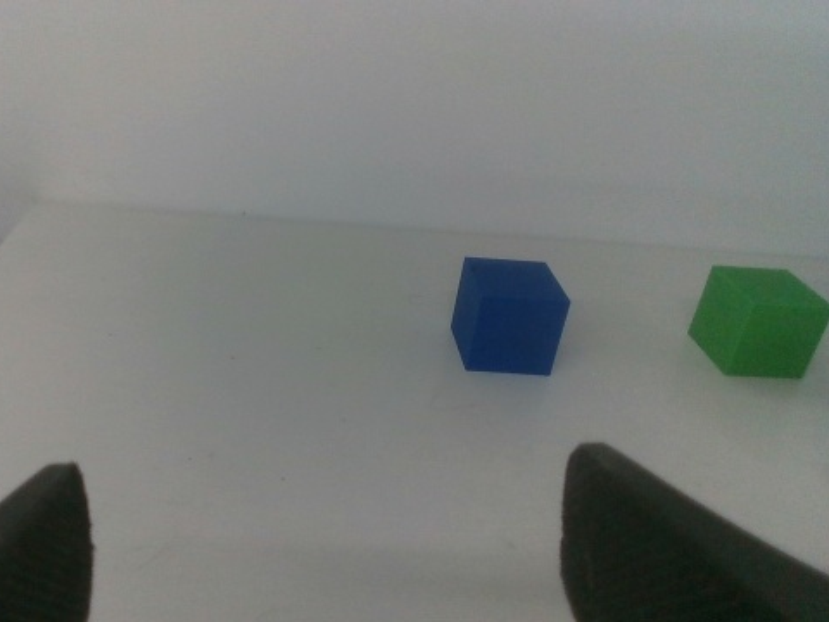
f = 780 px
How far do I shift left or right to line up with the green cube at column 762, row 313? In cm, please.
25.9 cm right
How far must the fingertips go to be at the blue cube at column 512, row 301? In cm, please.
approximately 33.8 cm
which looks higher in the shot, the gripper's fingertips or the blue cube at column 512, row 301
the blue cube at column 512, row 301
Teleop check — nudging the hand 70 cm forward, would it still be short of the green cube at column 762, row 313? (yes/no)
no
